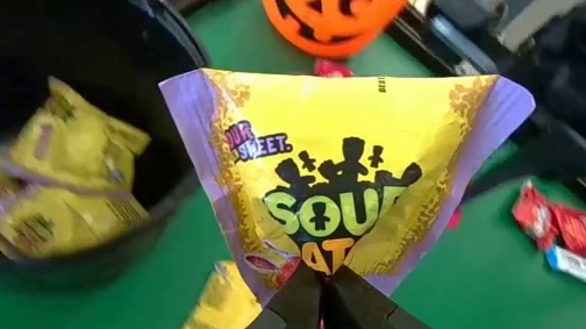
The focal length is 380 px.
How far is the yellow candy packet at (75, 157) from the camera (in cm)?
28.0
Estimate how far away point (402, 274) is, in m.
0.116
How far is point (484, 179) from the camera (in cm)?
21.6
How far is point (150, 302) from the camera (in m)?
0.275
